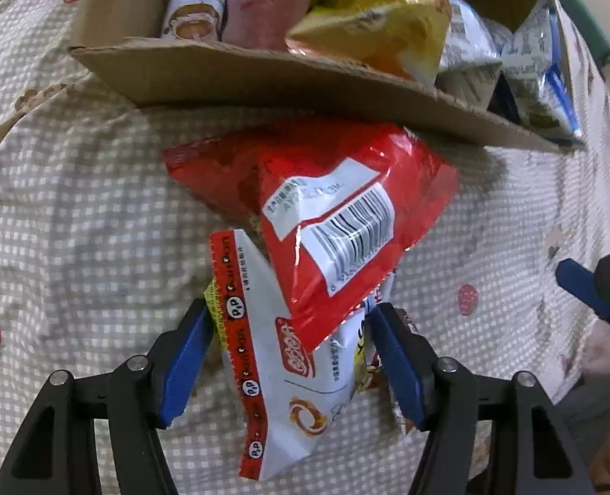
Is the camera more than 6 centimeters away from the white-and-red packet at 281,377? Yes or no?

Yes.

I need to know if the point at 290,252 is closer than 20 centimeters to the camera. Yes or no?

Yes.

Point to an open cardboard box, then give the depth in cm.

242,75, 8.4 centimeters

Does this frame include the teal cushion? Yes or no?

No.

